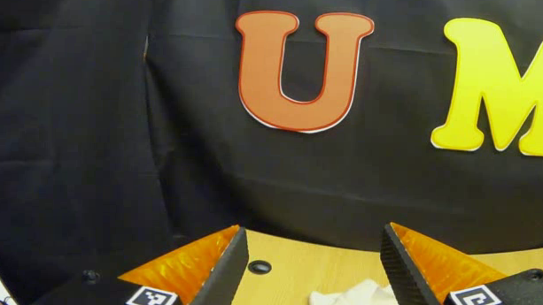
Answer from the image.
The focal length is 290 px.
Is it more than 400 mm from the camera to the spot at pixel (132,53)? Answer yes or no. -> Yes
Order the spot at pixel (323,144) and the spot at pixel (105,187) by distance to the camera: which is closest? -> spot at pixel (323,144)
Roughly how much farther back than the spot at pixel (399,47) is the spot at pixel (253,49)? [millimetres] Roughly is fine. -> 131
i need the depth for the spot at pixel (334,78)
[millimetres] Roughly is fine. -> 560
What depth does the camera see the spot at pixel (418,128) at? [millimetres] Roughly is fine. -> 515
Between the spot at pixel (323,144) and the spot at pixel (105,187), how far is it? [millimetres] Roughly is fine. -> 657
